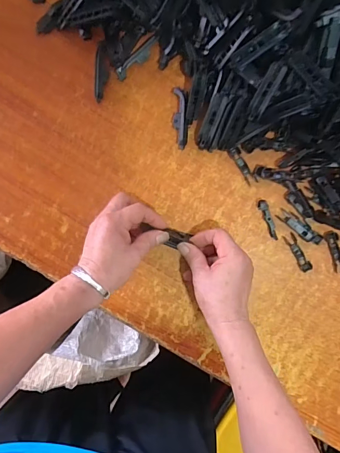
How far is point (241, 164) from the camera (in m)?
0.468
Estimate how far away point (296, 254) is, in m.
0.477
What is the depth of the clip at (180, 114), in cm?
45.8
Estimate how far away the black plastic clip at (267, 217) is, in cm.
47.5
